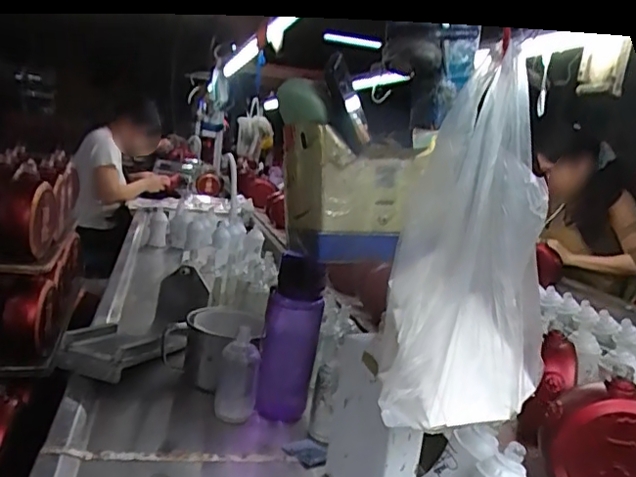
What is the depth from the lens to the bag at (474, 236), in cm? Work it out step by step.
Edge pixels: (499, 47), (489, 423)
True size across the line of sight: about 31.6 cm
Size in pixels = sqrt((499 - 489)^2 + (423 - 47)^2) = 376 px
Focal length: about 580 px
Distance = focal length * true size / size in pixels = 580 * 31.6 / 376 = 48.7 cm
